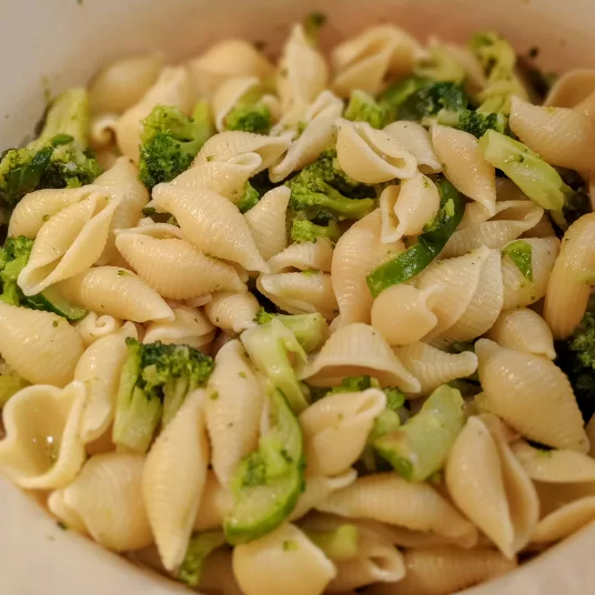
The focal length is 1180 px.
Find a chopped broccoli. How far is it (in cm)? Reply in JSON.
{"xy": [269, 475], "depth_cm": 25.6}
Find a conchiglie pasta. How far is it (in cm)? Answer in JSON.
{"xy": [175, 478], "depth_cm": 25.9}
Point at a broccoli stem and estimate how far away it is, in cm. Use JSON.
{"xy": [422, 244], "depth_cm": 29.8}
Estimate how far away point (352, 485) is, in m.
0.27
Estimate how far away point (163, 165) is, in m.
0.32
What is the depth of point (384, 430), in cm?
26.3
